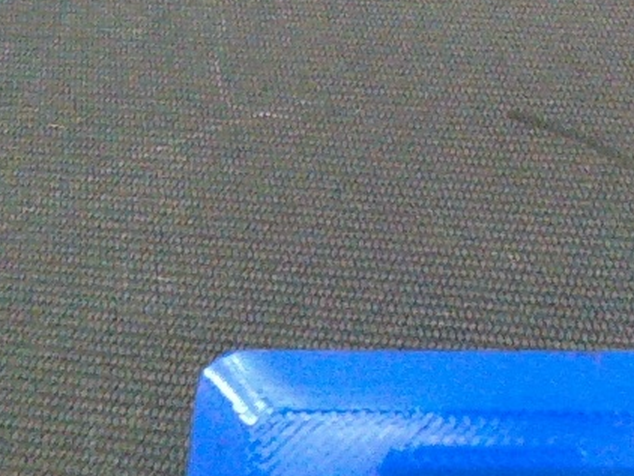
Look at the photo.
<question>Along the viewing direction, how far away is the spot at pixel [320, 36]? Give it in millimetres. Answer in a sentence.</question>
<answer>The spot at pixel [320, 36] has a depth from the camera of 172mm.</answer>
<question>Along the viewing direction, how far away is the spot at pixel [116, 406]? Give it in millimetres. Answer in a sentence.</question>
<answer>The spot at pixel [116, 406] has a depth from the camera of 125mm.</answer>
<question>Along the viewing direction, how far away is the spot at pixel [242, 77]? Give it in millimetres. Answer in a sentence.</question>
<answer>The spot at pixel [242, 77] has a depth from the camera of 166mm.</answer>
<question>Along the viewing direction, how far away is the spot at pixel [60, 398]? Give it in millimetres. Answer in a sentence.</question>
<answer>The spot at pixel [60, 398] has a depth from the camera of 128mm.</answer>
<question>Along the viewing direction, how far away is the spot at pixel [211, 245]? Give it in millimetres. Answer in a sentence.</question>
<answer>The spot at pixel [211, 245] has a depth from the camera of 139mm.</answer>
